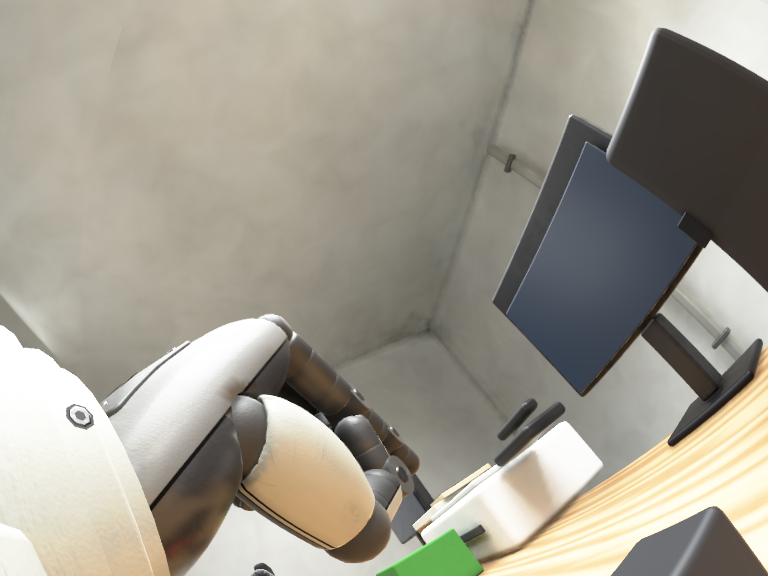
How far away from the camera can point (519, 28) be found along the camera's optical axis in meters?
2.384

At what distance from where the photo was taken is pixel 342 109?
86.77 inches

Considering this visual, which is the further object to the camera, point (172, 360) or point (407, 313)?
point (407, 313)

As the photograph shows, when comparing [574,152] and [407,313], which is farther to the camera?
[407,313]

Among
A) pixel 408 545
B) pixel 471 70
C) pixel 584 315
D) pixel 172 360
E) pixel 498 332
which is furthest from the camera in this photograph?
pixel 498 332

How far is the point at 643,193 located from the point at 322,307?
3.017 m

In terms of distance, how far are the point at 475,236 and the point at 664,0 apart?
104.58 inches

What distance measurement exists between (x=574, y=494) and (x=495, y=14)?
113.25 inches

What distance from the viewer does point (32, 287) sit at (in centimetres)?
168.8

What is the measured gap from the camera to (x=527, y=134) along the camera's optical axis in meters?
2.758

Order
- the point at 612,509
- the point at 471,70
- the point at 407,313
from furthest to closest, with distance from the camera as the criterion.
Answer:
the point at 407,313 → the point at 471,70 → the point at 612,509

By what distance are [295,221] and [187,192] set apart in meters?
0.805

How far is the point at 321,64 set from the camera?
1924mm

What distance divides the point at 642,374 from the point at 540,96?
2236 millimetres

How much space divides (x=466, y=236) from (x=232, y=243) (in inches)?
88.81

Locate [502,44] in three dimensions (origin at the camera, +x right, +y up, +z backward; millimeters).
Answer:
(896, 1841, -2427)

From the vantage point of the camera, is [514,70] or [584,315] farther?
[514,70]

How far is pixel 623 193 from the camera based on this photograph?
1.946ft

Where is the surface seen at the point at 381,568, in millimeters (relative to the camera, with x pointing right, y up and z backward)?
(-21, -2362, -2662)

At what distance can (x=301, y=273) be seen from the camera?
9.739 ft

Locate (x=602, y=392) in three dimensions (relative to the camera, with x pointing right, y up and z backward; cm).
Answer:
(180.1, -86.1, -275.7)

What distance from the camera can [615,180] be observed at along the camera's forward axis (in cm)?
59.9

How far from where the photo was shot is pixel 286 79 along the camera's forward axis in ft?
6.174
